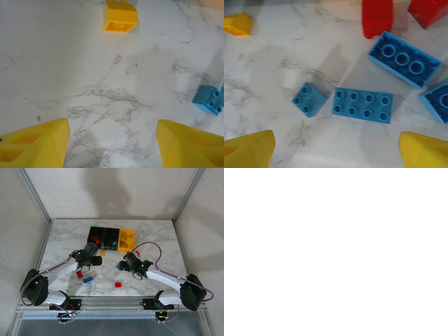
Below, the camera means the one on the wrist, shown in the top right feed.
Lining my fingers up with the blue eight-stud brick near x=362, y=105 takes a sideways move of 2.7 cm right.
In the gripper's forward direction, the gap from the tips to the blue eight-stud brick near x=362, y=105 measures 5.6 cm.
